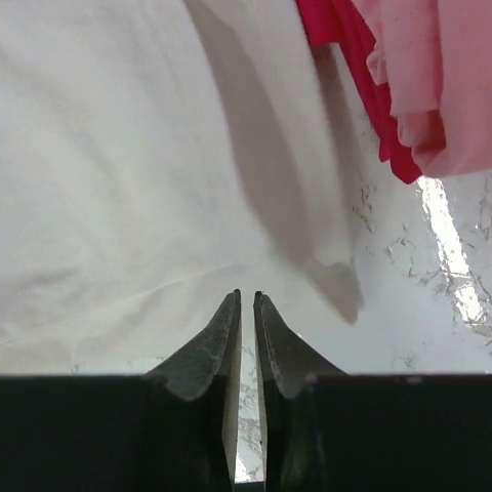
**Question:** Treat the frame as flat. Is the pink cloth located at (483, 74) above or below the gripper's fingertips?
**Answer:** Above.

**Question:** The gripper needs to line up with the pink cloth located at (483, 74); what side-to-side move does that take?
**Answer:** 54 millimeters right.

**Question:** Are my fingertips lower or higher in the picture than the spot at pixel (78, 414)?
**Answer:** Higher.

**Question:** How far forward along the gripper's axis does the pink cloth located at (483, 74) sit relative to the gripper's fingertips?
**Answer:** About 6 millimeters.

